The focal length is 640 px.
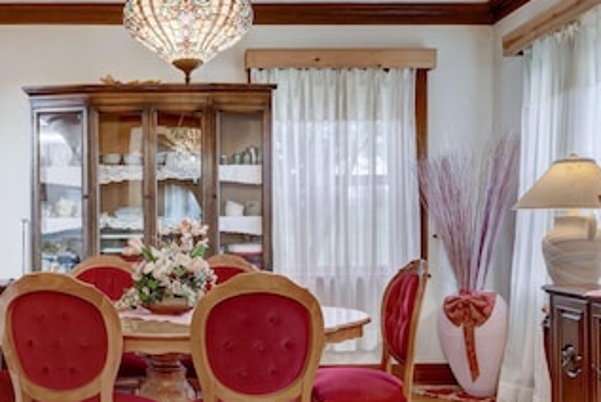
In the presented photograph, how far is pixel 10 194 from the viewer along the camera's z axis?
4.30m

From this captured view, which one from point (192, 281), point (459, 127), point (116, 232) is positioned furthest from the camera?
point (459, 127)

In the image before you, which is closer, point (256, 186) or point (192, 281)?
point (192, 281)

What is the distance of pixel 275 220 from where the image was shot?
14.9 feet

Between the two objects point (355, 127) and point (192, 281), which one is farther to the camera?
point (355, 127)

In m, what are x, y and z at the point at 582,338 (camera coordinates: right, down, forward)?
(1.20, 0.61, 3.01)

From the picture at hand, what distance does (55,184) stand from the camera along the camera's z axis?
410cm

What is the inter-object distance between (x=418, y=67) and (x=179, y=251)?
9.33ft

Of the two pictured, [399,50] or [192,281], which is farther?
[399,50]

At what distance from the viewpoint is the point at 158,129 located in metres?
4.19

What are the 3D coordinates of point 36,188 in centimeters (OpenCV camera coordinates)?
(-174, -9, 401)

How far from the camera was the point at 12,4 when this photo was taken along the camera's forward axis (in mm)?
4284

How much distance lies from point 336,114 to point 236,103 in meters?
0.78

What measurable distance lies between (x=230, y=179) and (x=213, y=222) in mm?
327

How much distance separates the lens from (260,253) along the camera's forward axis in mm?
4254

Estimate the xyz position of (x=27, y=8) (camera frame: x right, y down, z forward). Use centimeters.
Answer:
(-191, -136, 431)

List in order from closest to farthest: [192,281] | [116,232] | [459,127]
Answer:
[192,281] → [116,232] → [459,127]

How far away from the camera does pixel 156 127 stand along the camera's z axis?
13.7 feet

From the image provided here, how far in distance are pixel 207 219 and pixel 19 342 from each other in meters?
2.28

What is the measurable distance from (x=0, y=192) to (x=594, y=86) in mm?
3744

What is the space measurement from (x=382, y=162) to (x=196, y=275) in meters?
2.50

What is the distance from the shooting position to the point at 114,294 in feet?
10.4

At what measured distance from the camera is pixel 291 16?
4695 millimetres
